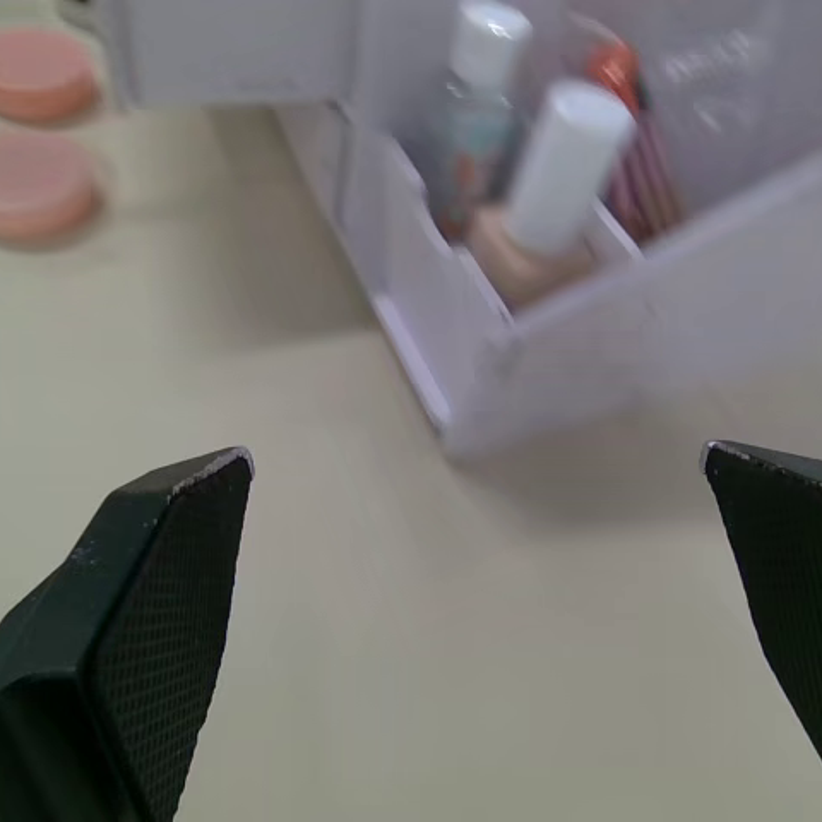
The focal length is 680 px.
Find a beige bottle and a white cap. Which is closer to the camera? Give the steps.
Beige bottle: pixel (528, 244), depth ≈ 20.8 cm
White cap: pixel (584, 132), depth ≈ 18.0 cm
Comparison: 18.0 < 20.8
Closer to the camera: white cap
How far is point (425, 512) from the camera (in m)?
0.238
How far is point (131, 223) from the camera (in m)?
0.292
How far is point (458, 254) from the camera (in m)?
0.220
